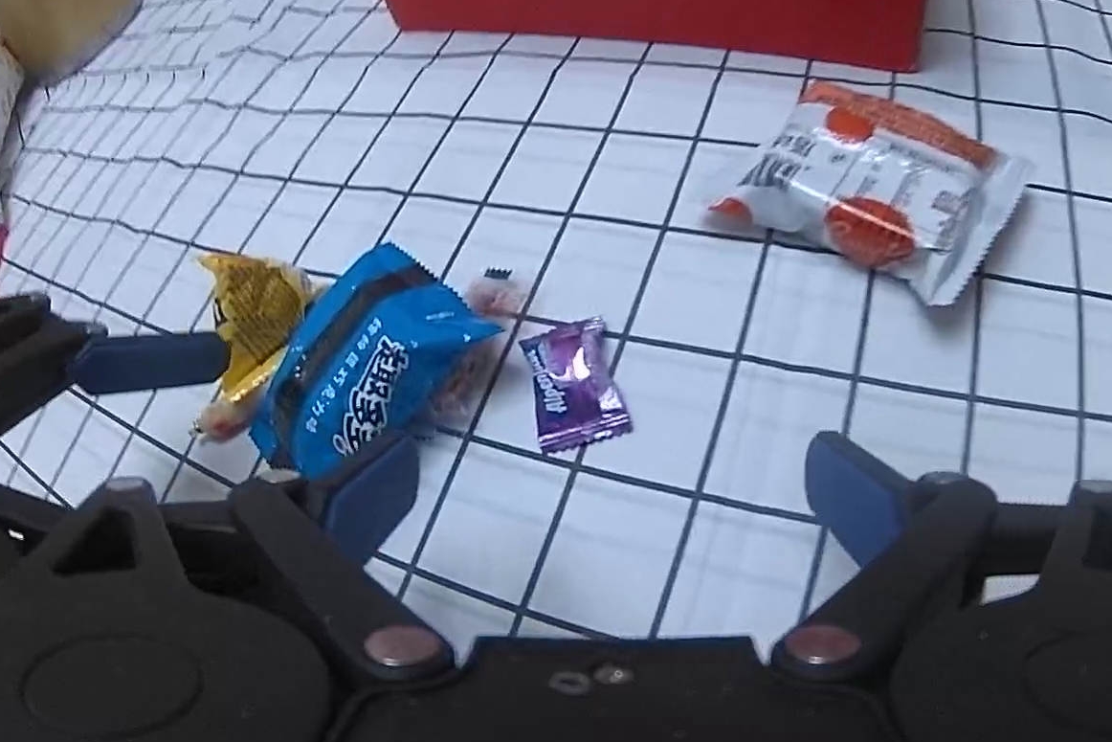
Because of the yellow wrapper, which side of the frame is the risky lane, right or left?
left

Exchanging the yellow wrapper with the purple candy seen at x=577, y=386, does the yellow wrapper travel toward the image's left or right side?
right

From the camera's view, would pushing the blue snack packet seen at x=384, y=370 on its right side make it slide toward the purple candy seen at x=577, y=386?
no

